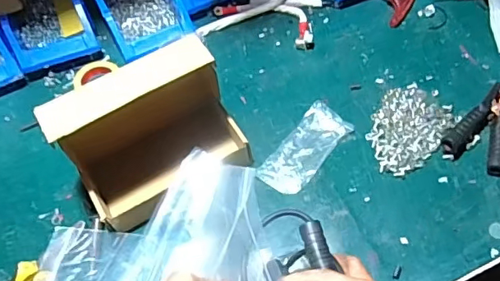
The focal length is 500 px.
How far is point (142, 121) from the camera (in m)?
0.556
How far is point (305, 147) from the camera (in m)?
0.669
